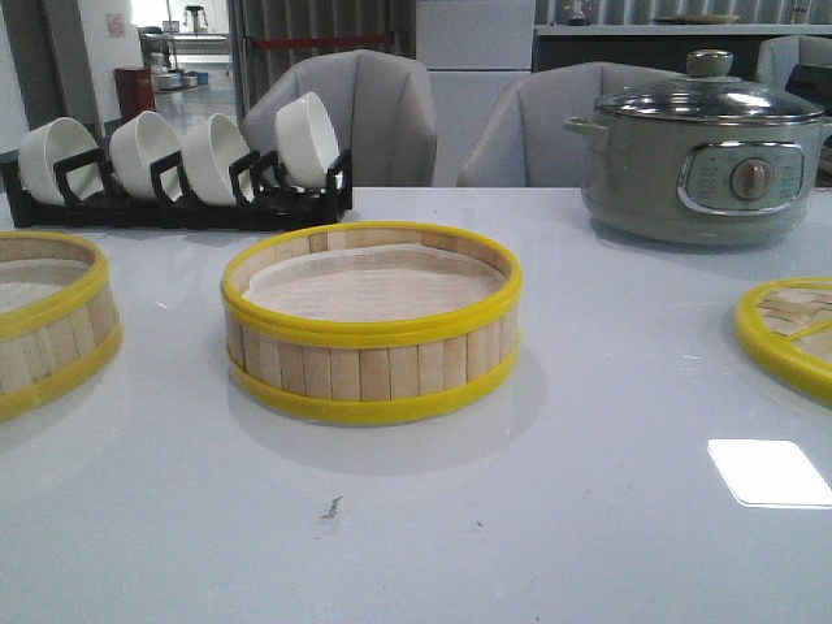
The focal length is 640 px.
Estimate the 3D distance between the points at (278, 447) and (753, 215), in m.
0.526
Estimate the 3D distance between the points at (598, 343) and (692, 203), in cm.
23.8
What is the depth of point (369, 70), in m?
1.567
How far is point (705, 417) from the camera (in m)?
0.412
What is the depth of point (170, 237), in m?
0.766
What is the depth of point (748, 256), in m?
0.685
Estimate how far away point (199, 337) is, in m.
0.521
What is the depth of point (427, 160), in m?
1.423
